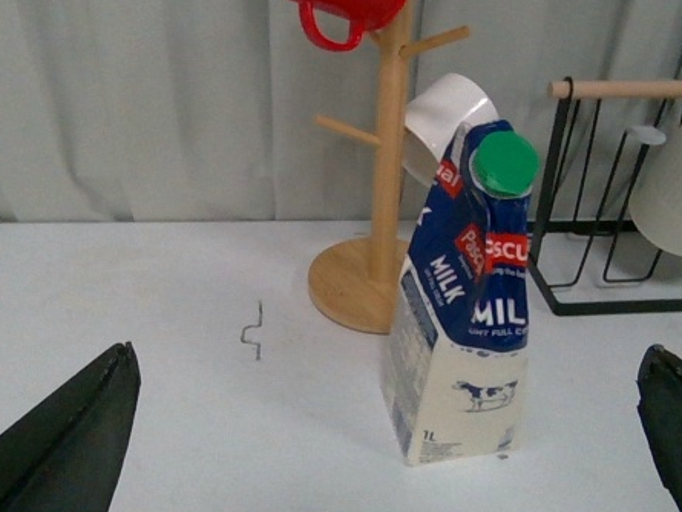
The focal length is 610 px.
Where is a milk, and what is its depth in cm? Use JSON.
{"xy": [469, 304], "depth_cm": 30.6}
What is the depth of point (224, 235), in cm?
60.3
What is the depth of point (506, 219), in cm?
28.7
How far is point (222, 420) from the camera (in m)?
0.406
